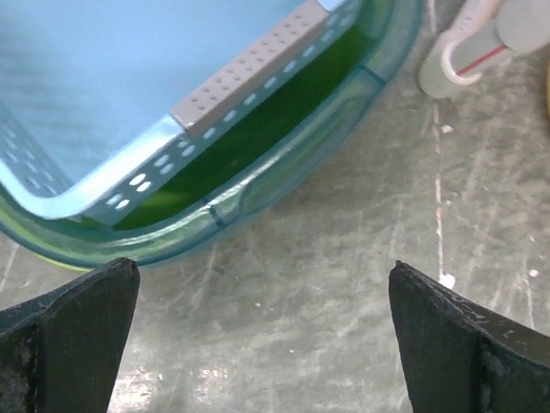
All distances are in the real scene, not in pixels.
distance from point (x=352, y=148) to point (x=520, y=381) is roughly 30.3 centimetres
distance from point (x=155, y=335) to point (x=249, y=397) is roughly 8.5 centimetres
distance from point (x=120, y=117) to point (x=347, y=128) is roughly 13.3 centimetres
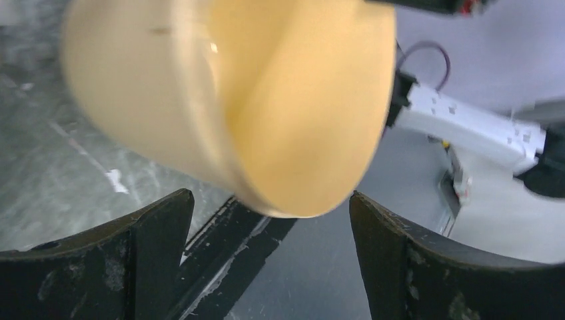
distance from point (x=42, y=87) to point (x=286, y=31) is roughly 27.3 centimetres
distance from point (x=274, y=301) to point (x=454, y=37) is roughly 64.7 centimetres
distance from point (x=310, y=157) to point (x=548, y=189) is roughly 38.2 centimetres
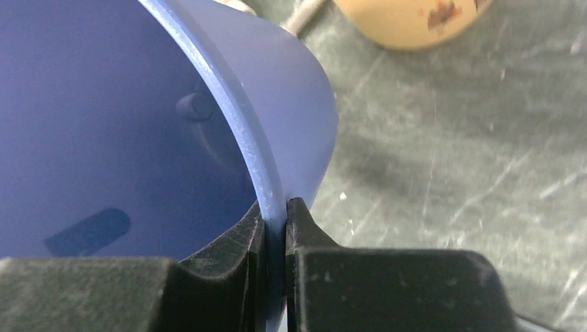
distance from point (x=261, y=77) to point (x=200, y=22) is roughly 2.9 centimetres
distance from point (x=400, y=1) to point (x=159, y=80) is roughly 25.4 centimetres
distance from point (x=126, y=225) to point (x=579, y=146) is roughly 46.6 centimetres
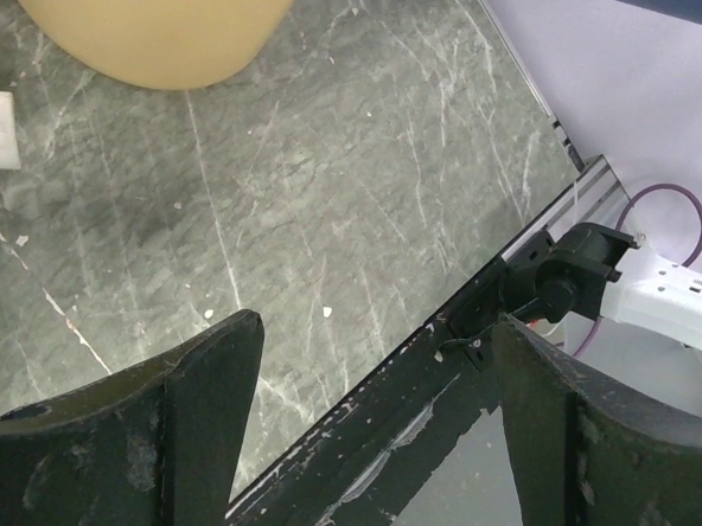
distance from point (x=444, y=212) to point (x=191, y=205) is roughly 26.8 centimetres
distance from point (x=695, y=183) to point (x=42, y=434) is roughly 75.9 centimetres
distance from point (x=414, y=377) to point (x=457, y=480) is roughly 11.4 centimetres
